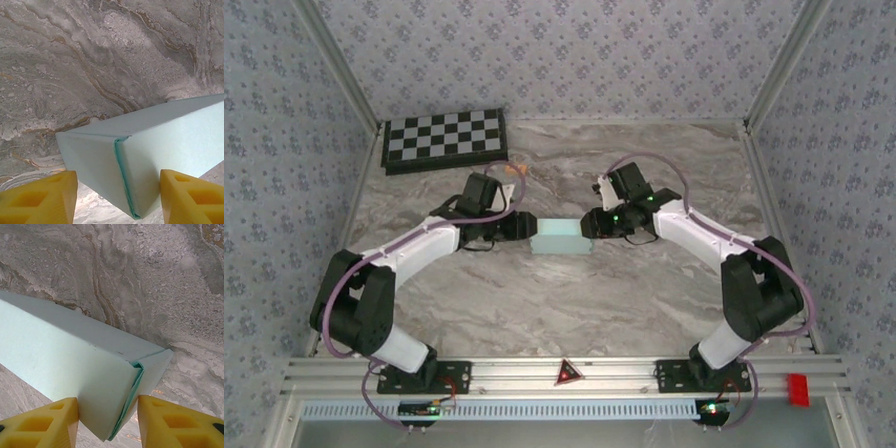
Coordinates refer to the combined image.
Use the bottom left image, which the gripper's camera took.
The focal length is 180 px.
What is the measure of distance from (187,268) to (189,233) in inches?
1.22

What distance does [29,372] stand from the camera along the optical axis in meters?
0.109

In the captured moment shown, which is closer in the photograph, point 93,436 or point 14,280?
point 93,436

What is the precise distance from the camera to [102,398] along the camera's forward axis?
0.086 metres

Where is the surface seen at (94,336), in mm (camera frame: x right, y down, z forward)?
(-10, 0, 110)

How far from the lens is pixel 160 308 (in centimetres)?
17.5

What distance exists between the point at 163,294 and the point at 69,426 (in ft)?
0.466

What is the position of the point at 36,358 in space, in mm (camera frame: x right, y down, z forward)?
(-44, 13, 106)

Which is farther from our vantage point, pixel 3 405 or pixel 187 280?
pixel 3 405

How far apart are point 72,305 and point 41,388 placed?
13.3 centimetres

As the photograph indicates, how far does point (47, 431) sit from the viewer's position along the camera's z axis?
0.060m

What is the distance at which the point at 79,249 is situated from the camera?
8.41 inches

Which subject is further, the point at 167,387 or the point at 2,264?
the point at 2,264

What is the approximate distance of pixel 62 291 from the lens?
0.225 metres

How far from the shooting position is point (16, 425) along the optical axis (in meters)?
0.063

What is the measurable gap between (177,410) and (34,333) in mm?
86

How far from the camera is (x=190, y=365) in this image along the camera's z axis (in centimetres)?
16.5
